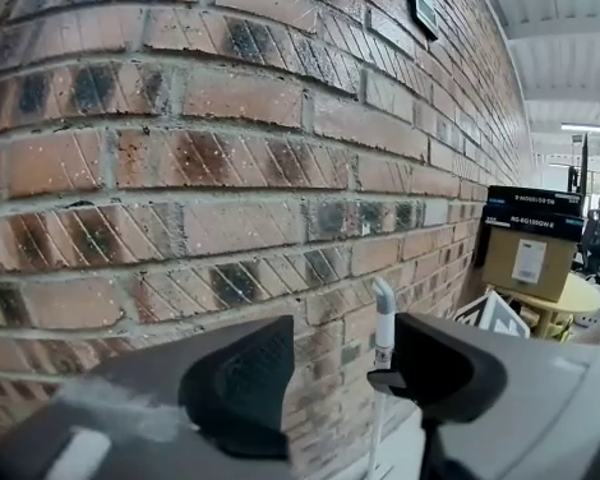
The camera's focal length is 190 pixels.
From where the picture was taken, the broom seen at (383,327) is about 222 mm away.
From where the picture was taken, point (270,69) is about 147 mm away.
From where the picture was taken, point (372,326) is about 316 mm away.
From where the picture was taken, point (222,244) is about 179 mm away.
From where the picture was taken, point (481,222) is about 514 mm away.
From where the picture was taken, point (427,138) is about 266 mm away.
